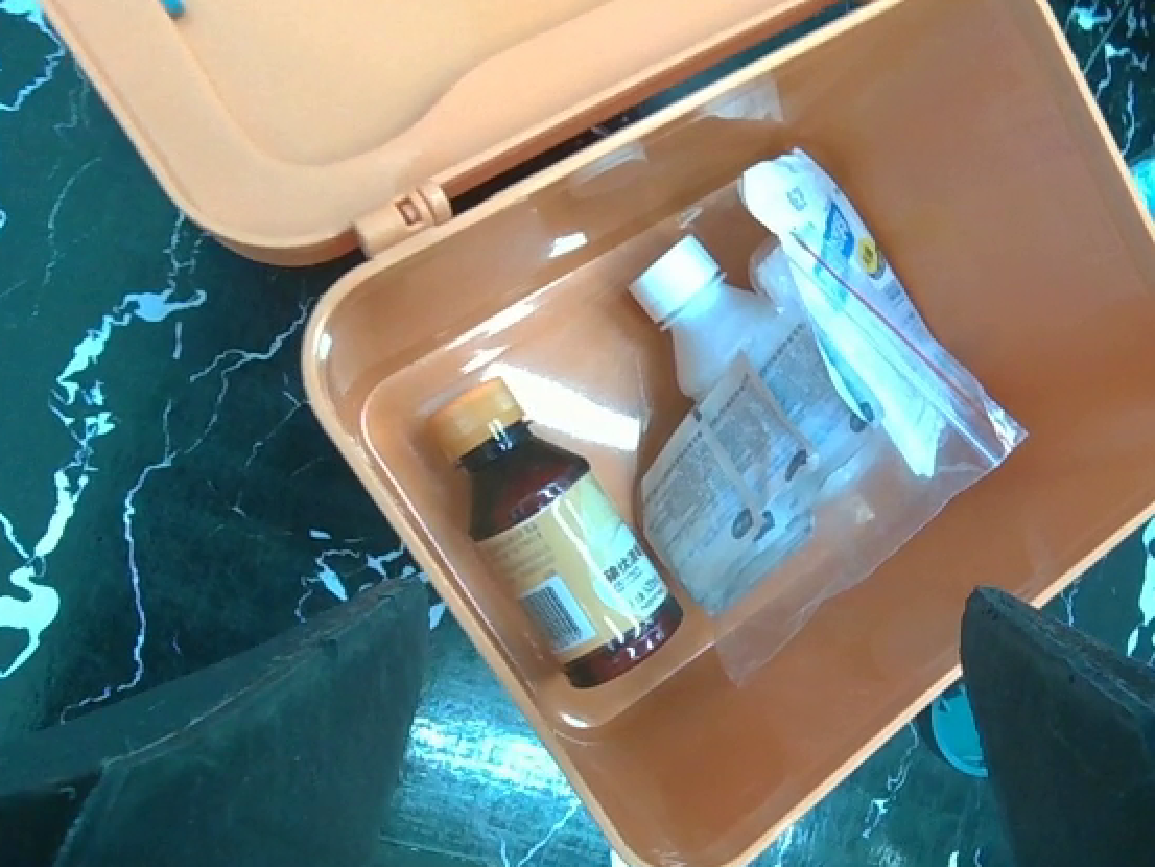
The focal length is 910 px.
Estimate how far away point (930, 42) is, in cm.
26.4
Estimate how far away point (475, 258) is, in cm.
22.4
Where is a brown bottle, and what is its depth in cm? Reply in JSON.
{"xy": [556, 542], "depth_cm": 27.3}
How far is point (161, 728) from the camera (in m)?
0.08
